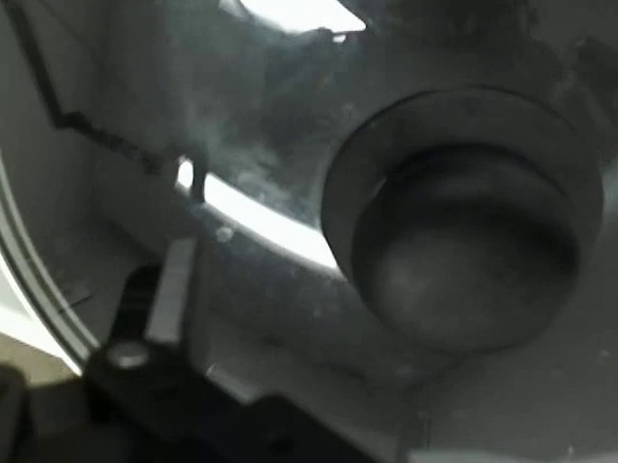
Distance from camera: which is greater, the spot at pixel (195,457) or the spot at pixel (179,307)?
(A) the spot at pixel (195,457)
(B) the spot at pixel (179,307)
(B)
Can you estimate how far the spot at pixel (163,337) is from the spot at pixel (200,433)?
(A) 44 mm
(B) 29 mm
(B)
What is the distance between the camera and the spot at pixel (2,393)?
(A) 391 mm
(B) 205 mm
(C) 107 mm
(C)
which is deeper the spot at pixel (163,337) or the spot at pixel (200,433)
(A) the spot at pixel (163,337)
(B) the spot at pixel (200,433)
(A)
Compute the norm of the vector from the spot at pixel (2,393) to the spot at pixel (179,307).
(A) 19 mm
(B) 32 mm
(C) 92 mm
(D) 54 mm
(B)
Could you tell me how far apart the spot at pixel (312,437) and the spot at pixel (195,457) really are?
13 mm.
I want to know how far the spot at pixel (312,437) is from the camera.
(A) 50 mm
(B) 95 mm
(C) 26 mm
(B)
